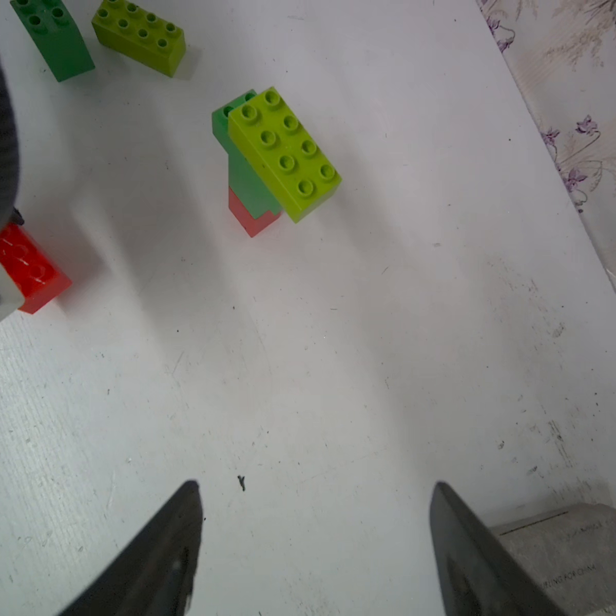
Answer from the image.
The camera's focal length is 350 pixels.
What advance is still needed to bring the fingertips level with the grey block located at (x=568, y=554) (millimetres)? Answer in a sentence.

Looking down the gripper's axis, the fingertips are behind the grey block located at (x=568, y=554) by 110 millimetres.

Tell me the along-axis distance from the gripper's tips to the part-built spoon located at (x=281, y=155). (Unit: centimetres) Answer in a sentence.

The forward offset of the part-built spoon located at (x=281, y=155) from the gripper's fingertips along the gripper's axis is 13.8 centimetres.

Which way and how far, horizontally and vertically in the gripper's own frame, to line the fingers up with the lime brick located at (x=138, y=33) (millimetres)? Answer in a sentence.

To line the gripper up with the lime brick located at (x=138, y=33) in its own frame, it should move 143 millimetres left and 148 millimetres up.

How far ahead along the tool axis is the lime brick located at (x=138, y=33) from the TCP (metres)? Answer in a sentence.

Depth-wise, along the approach, the lime brick located at (x=138, y=33) lies in front of the fingers by 0.285 metres.

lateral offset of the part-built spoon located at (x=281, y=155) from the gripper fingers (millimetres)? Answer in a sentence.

In the left-right direction, the part-built spoon located at (x=281, y=155) is displaced from the claw by 17 millimetres left.

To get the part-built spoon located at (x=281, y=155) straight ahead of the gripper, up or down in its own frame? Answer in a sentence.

In the gripper's own frame, the vertical direction toward the part-built spoon located at (x=281, y=155) is up.

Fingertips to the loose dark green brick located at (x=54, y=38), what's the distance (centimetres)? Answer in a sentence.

The straight-line distance between the gripper tips and the loose dark green brick located at (x=54, y=38) is 34.0 centimetres.

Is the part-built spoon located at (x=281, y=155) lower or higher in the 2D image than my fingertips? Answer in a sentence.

In the 2D image, the part-built spoon located at (x=281, y=155) appears higher than the fingertips.

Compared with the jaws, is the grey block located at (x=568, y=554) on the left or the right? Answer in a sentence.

Compared with the jaws, the grey block located at (x=568, y=554) is off to the right.

